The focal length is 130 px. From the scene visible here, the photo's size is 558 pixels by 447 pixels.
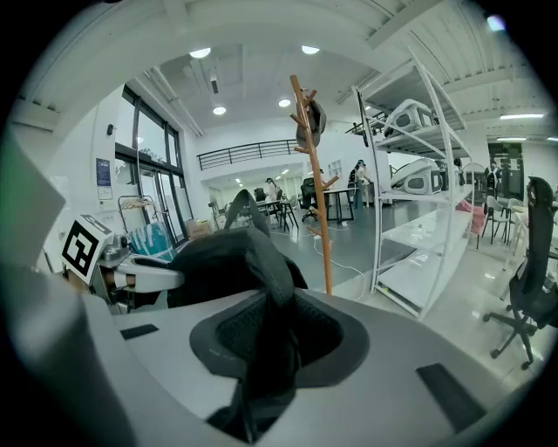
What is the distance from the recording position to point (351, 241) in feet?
6.168

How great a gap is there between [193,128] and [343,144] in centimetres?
653.4

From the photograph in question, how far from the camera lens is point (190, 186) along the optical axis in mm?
4611

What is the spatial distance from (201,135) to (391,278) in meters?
7.884

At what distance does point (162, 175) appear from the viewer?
122.61 inches

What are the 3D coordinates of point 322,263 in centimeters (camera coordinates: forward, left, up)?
(152.1, -49.2, -47.1)

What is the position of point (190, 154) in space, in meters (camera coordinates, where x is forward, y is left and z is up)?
(4.605, 3.920, 3.028)

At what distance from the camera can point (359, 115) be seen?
5061 millimetres

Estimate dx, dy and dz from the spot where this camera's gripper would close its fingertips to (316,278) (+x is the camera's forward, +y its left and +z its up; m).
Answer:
(1.172, -0.363, -0.501)

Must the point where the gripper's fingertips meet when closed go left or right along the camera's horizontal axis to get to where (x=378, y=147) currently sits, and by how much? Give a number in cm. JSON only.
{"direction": "right", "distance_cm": 81.0}

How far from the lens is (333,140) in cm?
486.2

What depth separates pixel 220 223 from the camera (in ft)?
16.753

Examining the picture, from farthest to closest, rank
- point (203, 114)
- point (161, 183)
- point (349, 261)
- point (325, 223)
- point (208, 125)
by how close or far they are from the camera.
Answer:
point (208, 125), point (203, 114), point (161, 183), point (349, 261), point (325, 223)

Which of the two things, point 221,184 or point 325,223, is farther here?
point 221,184

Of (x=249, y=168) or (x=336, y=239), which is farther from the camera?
(x=249, y=168)

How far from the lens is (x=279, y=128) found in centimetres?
545.4

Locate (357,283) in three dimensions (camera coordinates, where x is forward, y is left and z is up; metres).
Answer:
(1.122, -0.748, -0.577)

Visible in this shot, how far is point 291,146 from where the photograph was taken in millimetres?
5691

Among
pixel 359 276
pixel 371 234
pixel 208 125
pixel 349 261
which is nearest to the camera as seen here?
pixel 359 276

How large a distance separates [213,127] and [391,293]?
7.870m

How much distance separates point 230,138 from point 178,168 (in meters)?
2.722

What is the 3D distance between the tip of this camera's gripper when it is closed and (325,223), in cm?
52.9

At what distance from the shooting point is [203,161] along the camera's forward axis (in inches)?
208.21

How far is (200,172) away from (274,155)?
3.531 meters

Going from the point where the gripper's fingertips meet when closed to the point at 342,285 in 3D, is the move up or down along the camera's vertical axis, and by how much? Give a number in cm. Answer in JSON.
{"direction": "down", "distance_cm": 50.4}

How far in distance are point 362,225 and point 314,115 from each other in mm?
2480
